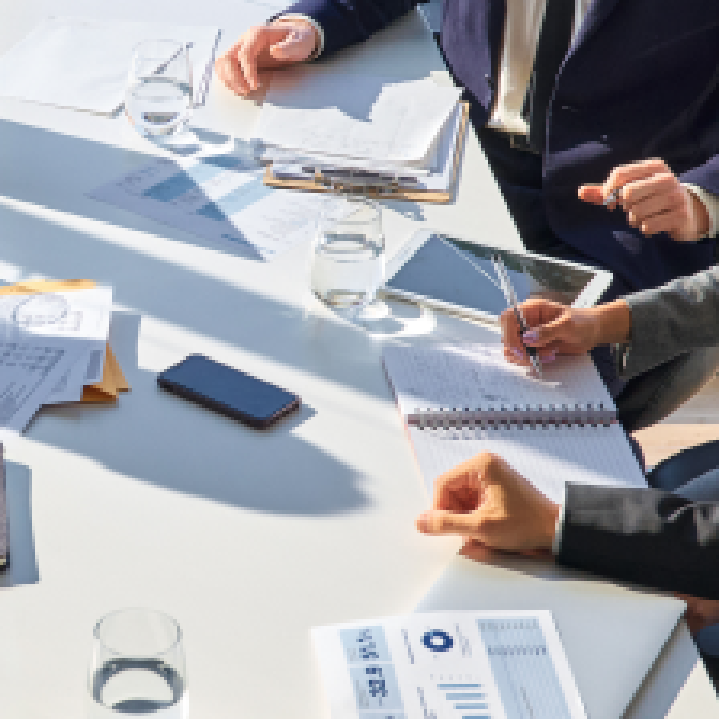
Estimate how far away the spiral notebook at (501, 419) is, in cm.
209.0
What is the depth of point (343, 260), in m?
2.283
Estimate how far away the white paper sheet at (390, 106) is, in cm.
284.6
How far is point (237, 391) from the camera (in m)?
2.082
